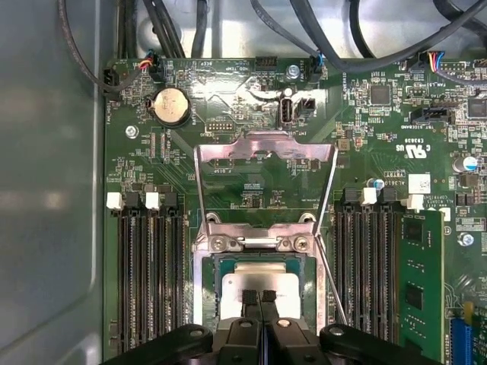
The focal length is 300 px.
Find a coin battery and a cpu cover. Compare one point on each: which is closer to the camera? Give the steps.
Coin battery: at (170, 105), depth: about 17.0 cm
Cpu cover: at (265, 145), depth: about 12.5 cm
Depths: 12.5 < 17.0
Closer: cpu cover
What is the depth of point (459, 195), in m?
0.174
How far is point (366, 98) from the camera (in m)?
0.177
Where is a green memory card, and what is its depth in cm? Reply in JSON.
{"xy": [422, 280], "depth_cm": 15.0}
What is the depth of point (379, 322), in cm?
17.0
